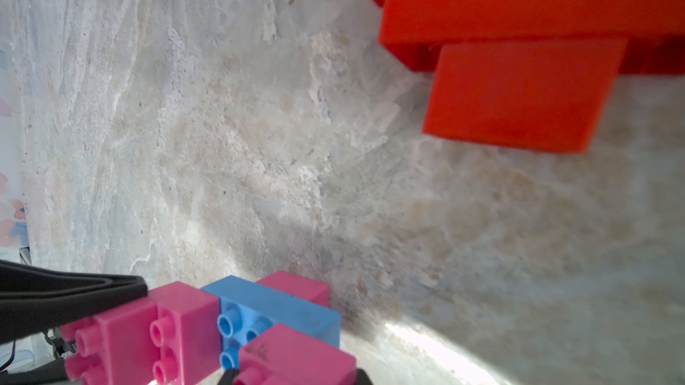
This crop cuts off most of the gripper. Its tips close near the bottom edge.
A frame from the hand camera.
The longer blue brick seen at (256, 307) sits 0.03 m from the gripper's fingertips.
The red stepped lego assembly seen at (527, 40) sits 0.10 m from the gripper's fingertips.
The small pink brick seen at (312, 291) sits 0.04 m from the gripper's fingertips.
